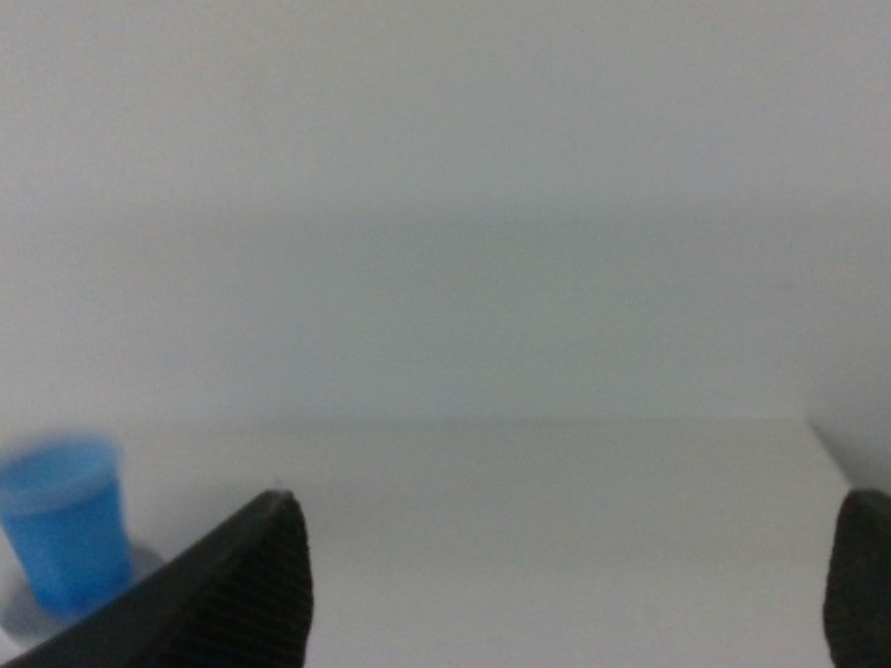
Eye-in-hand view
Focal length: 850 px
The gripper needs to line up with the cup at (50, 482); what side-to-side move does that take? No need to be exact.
left 27 centimeters
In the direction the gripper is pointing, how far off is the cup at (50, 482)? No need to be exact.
around 31 centimeters
